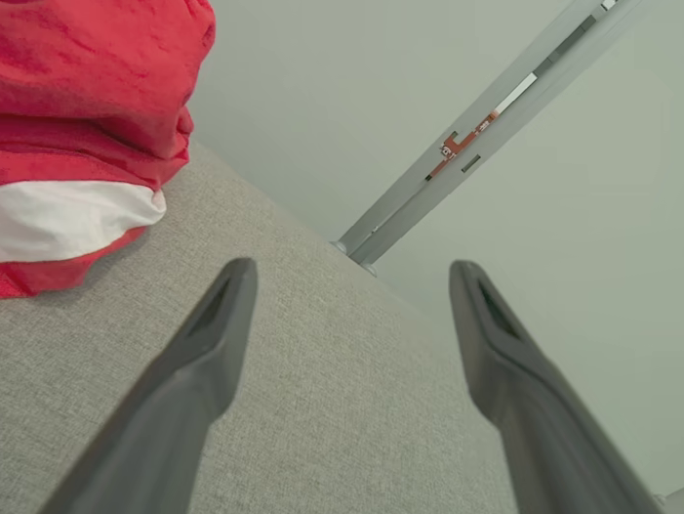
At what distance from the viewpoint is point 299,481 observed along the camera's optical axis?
251 mm

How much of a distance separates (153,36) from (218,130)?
1.678ft

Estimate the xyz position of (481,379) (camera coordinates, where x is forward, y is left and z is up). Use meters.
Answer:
(0.085, -0.025, -0.022)

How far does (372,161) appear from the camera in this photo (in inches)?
28.84

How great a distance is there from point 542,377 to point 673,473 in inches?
52.20

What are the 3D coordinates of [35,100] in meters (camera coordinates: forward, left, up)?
(0.191, 0.126, 0.064)

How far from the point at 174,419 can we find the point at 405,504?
0.262 meters

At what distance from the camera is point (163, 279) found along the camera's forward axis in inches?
11.05

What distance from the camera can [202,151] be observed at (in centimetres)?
44.0

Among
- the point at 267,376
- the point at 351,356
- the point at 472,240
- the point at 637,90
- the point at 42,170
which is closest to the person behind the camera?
the point at 42,170

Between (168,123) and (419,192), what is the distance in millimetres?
569

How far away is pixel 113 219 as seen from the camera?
0.233 meters

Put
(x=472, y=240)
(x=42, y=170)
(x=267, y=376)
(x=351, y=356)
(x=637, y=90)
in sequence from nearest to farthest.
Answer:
(x=42, y=170) < (x=267, y=376) < (x=351, y=356) < (x=637, y=90) < (x=472, y=240)

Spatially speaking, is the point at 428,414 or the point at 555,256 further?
the point at 555,256

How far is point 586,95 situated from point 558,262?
27.7cm

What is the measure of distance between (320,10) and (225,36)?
0.135 m

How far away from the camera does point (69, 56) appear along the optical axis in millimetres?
192

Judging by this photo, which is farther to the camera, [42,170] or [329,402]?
[329,402]

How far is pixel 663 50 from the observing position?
0.637 metres

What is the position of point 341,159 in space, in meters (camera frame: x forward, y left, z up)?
(0.732, 0.001, 0.150)

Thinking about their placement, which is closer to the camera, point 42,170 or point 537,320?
point 42,170

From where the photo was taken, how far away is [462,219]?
779 millimetres

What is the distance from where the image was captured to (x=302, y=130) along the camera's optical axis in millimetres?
711
